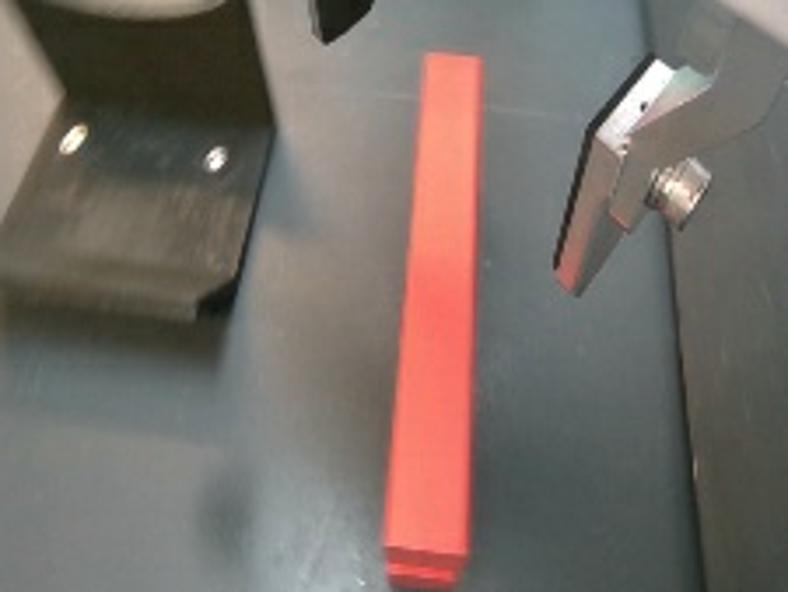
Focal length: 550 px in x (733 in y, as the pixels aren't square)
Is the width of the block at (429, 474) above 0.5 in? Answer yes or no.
Yes
